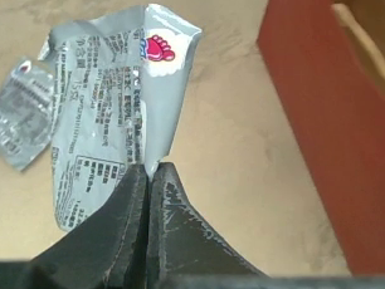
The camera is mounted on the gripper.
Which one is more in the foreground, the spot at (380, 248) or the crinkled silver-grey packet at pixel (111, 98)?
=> the crinkled silver-grey packet at pixel (111, 98)
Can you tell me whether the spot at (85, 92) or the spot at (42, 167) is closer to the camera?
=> the spot at (85, 92)
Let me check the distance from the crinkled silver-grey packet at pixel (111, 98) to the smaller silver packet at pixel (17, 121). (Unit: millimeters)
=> 414mm
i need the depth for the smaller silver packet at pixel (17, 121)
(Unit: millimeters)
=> 532mm
